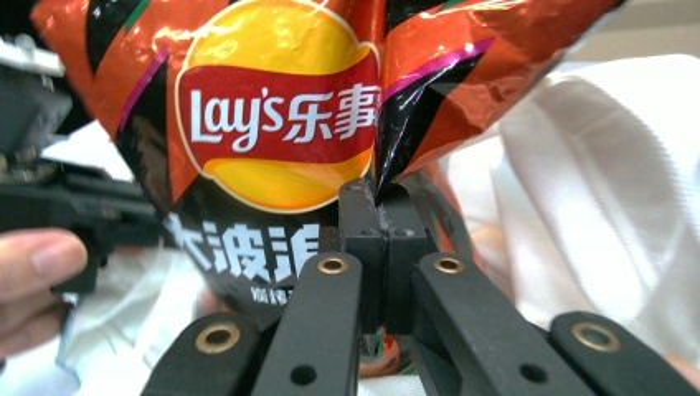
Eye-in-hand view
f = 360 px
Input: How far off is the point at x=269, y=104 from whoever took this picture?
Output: Around 11.3 centimetres.
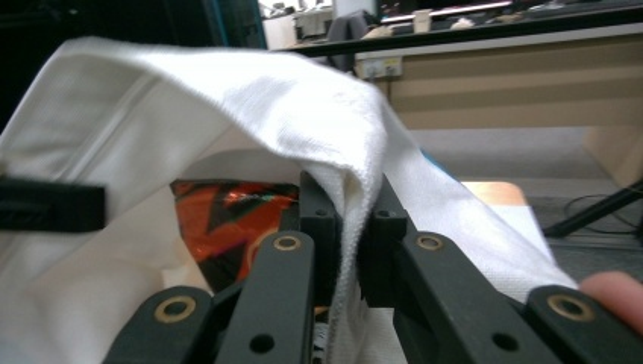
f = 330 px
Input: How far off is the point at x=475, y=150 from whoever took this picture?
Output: Around 204.1 centimetres.
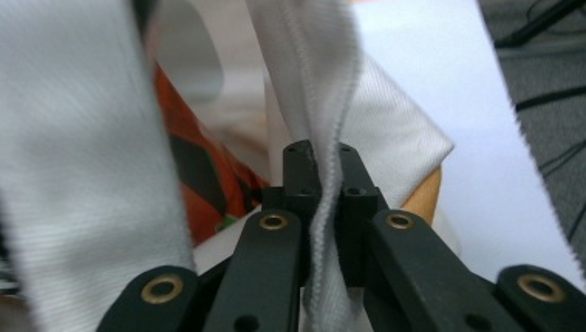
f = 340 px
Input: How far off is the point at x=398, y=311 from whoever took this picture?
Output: Around 6.5 centimetres.
